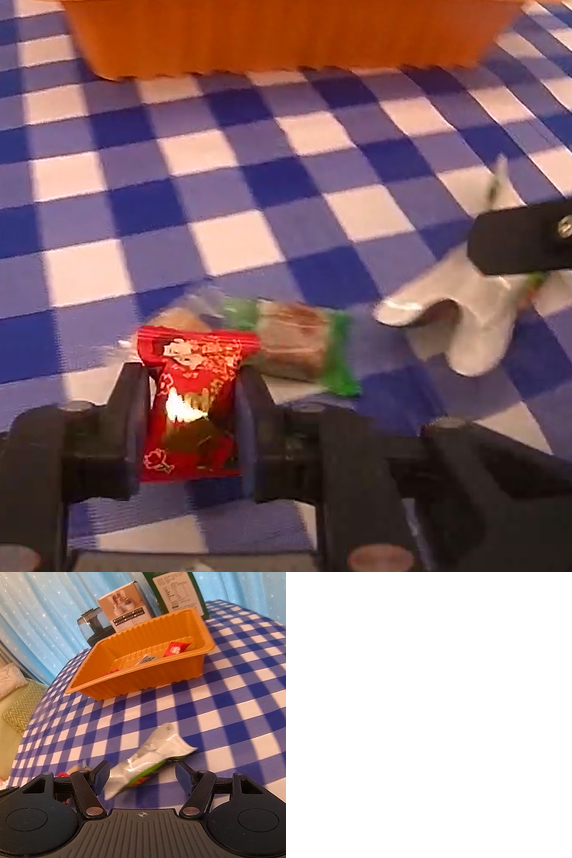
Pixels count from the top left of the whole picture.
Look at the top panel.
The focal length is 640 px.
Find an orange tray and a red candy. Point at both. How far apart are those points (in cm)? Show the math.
Orange tray: pixel (281, 47), depth ~ 30.4 cm
Red candy: pixel (193, 401), depth ~ 14.1 cm
Gap across the image ~ 13.4 cm
Depth gap = 30.4 - 14.1 = 16.3 cm
Distance = sqrt(gap across the image**2 + depth gap**2) = sqrt(13.4**2 + 16.3**2) = 21.1 cm
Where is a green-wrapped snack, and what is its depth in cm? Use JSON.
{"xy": [297, 337], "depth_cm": 19.0}
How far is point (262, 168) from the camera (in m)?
0.267
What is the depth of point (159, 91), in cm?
30.6
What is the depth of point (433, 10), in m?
0.286
